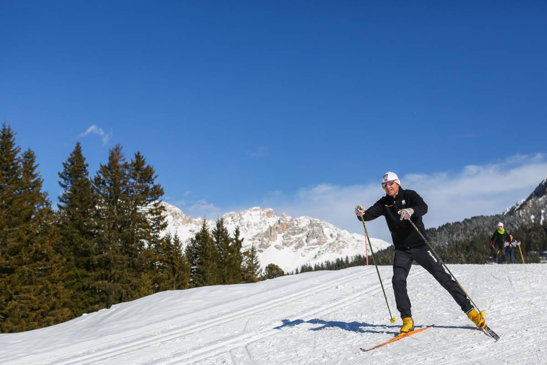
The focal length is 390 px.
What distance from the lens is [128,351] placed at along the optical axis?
690 cm

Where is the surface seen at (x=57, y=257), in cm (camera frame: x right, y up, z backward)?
(-1311, -454, -2345)

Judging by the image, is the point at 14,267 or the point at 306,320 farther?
the point at 14,267

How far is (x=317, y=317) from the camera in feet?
26.9

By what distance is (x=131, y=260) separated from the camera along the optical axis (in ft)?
89.0

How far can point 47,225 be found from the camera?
24.7 meters

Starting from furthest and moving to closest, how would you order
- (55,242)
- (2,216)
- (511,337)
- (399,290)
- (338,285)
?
(55,242)
(2,216)
(338,285)
(399,290)
(511,337)

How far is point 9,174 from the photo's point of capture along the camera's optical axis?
22469 mm

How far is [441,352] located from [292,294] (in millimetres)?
6884

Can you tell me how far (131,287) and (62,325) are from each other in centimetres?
1501

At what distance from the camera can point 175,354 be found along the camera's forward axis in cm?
625

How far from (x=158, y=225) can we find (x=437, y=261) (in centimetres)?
2626

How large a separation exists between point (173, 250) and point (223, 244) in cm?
769

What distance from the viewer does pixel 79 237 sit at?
26734 millimetres

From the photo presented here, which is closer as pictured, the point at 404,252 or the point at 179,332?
the point at 404,252

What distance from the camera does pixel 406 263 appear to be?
5840 millimetres

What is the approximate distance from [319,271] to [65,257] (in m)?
18.2

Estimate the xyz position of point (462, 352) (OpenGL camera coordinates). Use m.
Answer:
(2.21, -1.98, -4.52)

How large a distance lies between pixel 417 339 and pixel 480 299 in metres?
3.41

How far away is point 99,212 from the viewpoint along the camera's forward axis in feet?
87.7

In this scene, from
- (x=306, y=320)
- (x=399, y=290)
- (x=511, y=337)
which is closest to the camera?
(x=511, y=337)

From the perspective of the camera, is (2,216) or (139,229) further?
(139,229)

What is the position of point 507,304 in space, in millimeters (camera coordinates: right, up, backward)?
(4304, -2234, -7117)
